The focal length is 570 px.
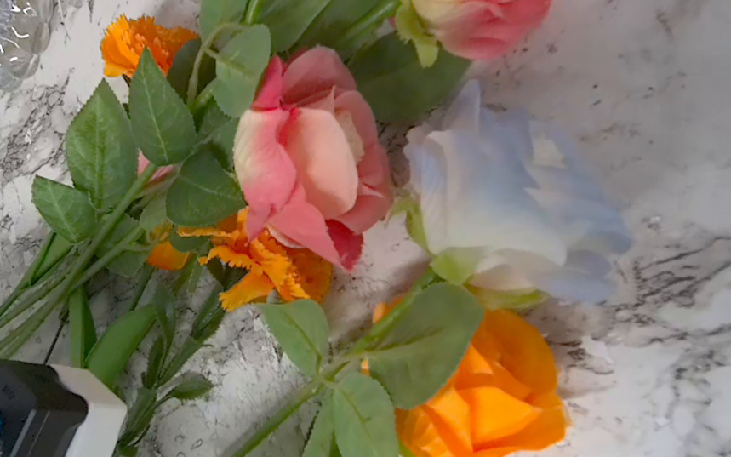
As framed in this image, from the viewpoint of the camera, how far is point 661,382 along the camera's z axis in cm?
22.7

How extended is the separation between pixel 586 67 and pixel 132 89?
18.2 cm

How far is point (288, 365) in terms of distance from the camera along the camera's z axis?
0.277 meters

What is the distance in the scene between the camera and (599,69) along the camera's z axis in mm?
242

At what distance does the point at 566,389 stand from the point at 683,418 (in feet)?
0.114

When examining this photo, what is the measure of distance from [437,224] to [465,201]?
0.041ft

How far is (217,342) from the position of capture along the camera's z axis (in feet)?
0.958

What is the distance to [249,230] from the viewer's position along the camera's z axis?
0.217 meters

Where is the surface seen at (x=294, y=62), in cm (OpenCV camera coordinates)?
(-2.8, -5.7, 21.2)

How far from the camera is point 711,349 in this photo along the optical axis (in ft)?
0.731

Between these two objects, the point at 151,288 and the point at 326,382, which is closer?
the point at 326,382

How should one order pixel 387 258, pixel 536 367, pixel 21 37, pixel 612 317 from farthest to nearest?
pixel 21 37, pixel 387 258, pixel 612 317, pixel 536 367

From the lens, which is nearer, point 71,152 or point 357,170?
point 357,170

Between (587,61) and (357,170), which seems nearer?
(357,170)

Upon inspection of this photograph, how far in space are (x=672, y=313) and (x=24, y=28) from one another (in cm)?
38.7

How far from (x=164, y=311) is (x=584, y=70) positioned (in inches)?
8.30

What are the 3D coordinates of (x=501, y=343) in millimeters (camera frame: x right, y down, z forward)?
(42, 36, 207)

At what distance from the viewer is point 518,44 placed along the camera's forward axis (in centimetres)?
25.2

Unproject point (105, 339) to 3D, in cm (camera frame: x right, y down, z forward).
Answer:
(-14.3, 5.7, 28.9)

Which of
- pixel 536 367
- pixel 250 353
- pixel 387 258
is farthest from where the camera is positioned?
pixel 250 353

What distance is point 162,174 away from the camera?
10.17 inches

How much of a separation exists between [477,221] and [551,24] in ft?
0.344

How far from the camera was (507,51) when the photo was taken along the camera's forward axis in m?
0.245
